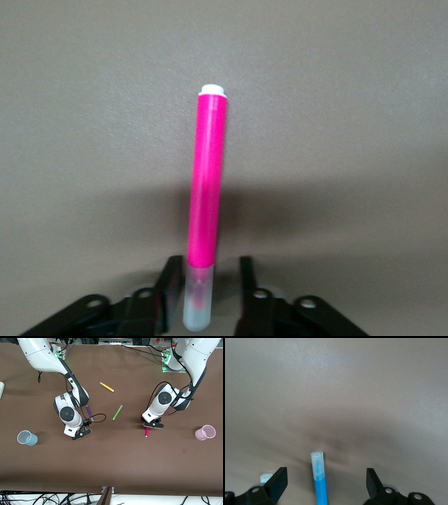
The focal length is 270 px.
Question: Please report the distance between the lens and the pink marker at (207,196).
Answer: 13.7 centimeters

Question: The pink marker at (207,196) from the desk at (350,106), distance?
Answer: 9.2 centimeters

Question: The desk at (350,106) closer than 7.3 centimeters to the lens? True or false?
Answer: false

Question: What depth would a depth sensor at the camera report for pixel (119,66)?
Answer: 14.3 centimeters

Question: What is the depth value of pixel (105,191)?
Answer: 14.8 centimeters

Question: What is the Euclidean distance between pixel (417,147) and pixel (144,194)?
Answer: 15.4 centimeters

Question: How much distance separates the camera from pixel (144,194)?
Answer: 14.8 centimeters

Question: If you stretched a string from pixel (122,231) straight to pixel (312,262), how long would it be?
Answer: 10.8 centimeters

